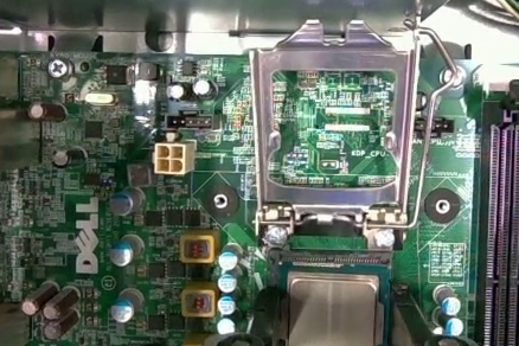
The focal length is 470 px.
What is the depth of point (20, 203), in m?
0.161
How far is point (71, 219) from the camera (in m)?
0.161
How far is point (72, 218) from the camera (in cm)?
16.1
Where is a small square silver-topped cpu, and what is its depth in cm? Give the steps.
Pixel: (334, 309)
Edges: (288, 319), (382, 323)
Size in pixels = √((382 - 288)² + (323 - 319)²) = 94 px
Real size ≈ 3.0 cm
Distance from the camera = focal length × real size / size in pixels = 470 × 3.0 / 94 = 15.0 cm
